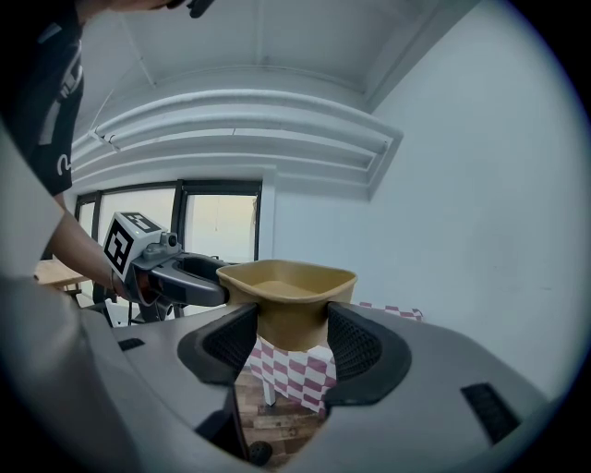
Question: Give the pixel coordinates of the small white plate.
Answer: small white plate not visible

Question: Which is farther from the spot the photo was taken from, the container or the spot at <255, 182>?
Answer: the spot at <255, 182>

